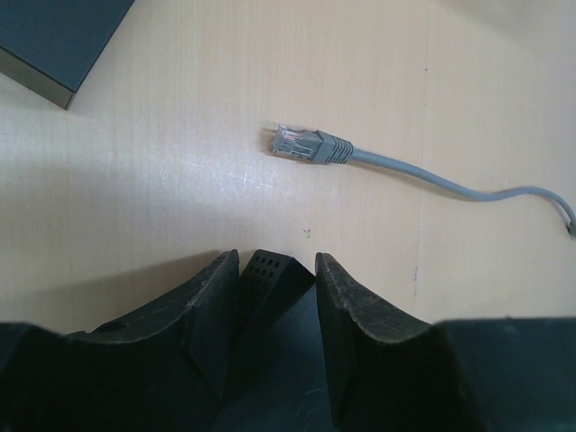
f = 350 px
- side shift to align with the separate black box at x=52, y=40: Left by 5.5 centimetres
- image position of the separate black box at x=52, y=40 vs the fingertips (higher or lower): Higher
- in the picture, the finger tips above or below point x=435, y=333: Above
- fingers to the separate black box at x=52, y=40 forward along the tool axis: 1.0 centimetres
